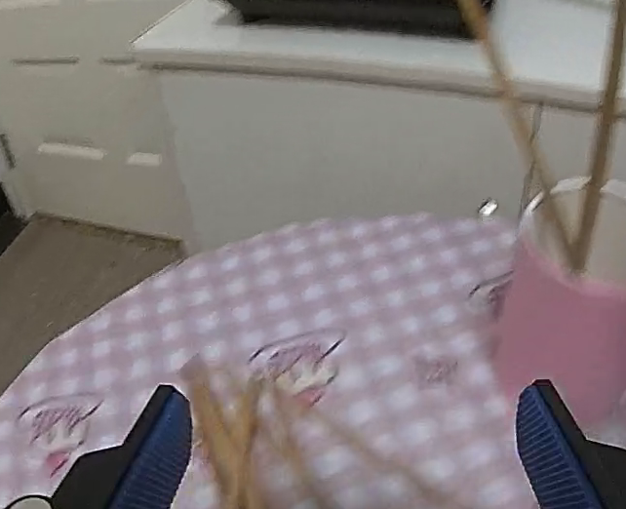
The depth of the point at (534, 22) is 0.559 metres.
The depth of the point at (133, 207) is 1.532 metres.
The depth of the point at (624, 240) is 0.289 metres.
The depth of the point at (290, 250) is 0.429 metres.
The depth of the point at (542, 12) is 0.586 metres.
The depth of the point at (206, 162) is 0.645 metres.
